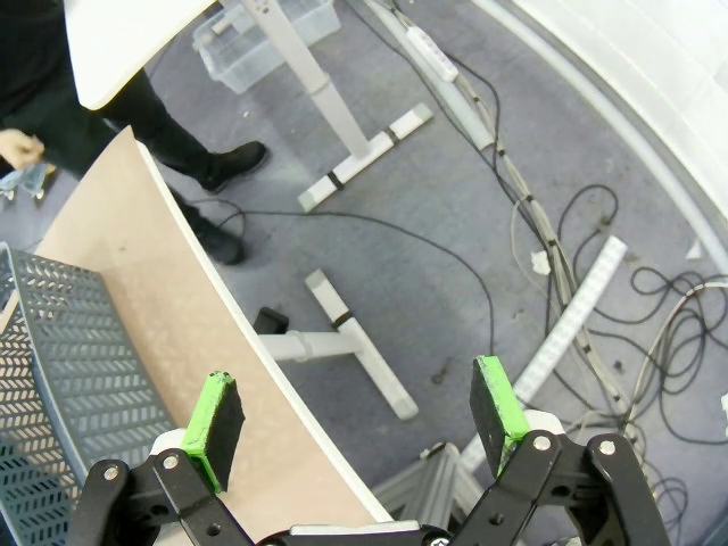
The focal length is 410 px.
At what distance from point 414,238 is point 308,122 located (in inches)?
22.07

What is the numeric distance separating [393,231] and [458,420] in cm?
58.1

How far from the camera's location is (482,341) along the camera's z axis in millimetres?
1115

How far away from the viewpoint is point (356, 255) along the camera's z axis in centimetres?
124.2

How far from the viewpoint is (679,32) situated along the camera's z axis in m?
0.61

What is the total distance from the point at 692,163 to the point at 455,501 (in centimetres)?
113.5

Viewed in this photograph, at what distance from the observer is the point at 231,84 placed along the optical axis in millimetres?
1378

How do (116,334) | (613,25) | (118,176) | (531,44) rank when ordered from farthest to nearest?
(531,44) → (613,25) → (118,176) → (116,334)

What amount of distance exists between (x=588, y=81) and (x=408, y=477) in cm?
130.9

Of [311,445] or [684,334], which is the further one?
[684,334]

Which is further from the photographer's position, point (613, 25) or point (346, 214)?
point (346, 214)

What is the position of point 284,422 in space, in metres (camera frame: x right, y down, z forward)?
(-0.063, 0.111, 0.313)

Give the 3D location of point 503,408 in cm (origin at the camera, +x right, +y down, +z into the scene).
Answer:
(3.7, 3.3, 10.1)

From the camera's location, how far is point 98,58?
460 millimetres

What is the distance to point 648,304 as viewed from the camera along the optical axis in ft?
3.25

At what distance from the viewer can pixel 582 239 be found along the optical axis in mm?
1070

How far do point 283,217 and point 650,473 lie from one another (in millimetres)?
1409

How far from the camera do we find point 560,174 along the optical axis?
1.11 meters

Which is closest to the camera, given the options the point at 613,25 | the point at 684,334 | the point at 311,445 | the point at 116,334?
the point at 311,445

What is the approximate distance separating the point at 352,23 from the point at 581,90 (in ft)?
2.86

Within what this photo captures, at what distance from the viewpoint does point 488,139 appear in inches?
46.32

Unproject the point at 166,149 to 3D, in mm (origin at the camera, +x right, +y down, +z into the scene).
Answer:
(-578, -390, 1075)

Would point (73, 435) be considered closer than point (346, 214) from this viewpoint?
Yes
